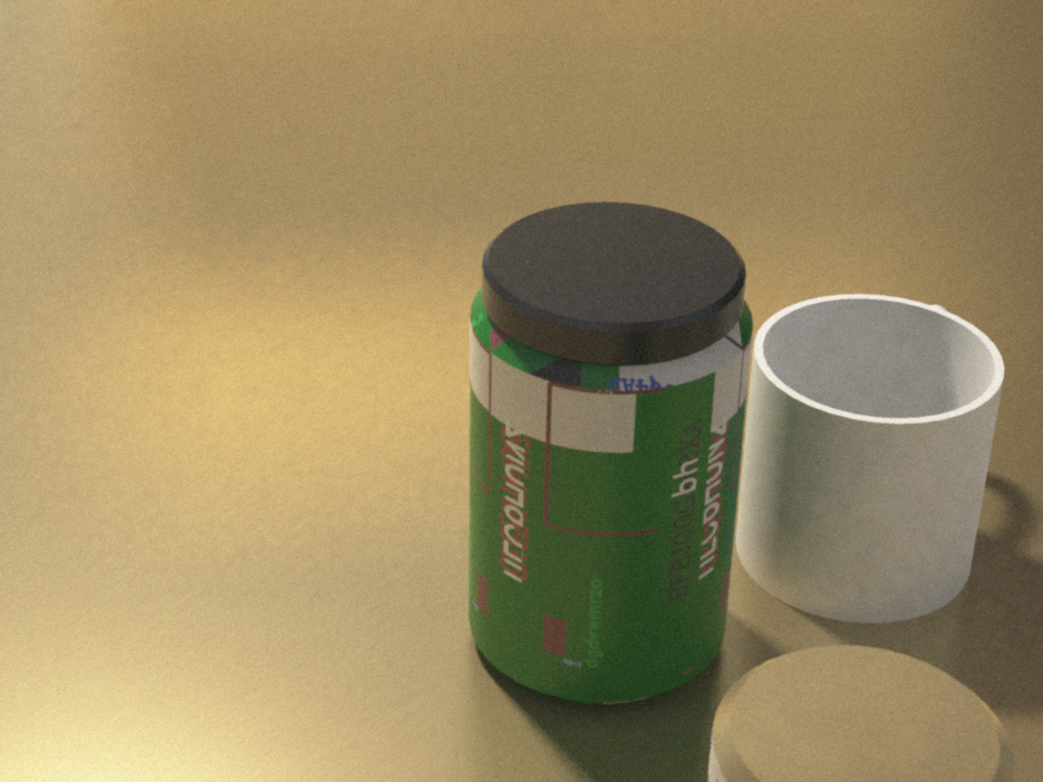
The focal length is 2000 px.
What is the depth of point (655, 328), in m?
0.587
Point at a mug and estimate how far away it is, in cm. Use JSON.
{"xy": [864, 479], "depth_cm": 67.2}
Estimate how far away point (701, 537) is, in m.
0.636
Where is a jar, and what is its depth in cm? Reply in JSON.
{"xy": [605, 448], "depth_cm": 60.4}
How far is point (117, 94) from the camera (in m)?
1.072
